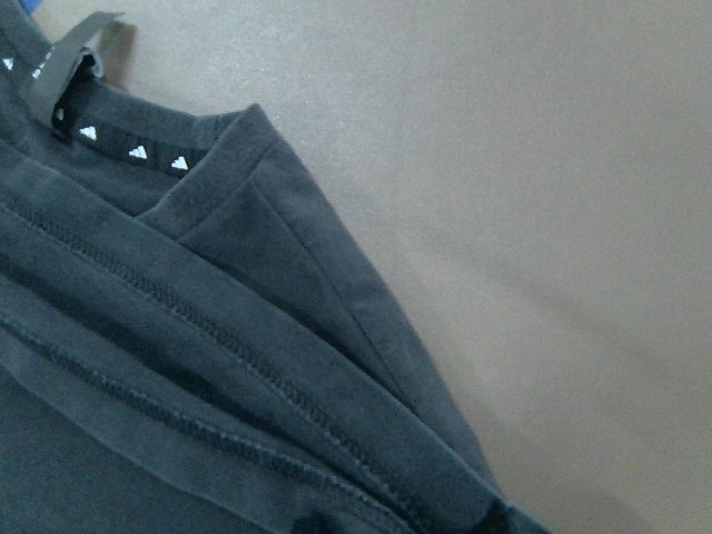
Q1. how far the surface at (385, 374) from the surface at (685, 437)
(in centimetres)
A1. Around 8.7 centimetres.

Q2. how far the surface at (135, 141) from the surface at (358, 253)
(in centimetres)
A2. Around 9.5 centimetres.

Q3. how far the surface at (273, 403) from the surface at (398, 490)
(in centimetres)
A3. Around 4.6 centimetres.

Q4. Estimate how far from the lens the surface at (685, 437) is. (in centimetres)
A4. It's 14.6 centimetres away.

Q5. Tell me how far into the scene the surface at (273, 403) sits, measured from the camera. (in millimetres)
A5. 160 millimetres, roughly.

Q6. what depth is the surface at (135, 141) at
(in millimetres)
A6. Roughly 189 millimetres from the viewpoint.

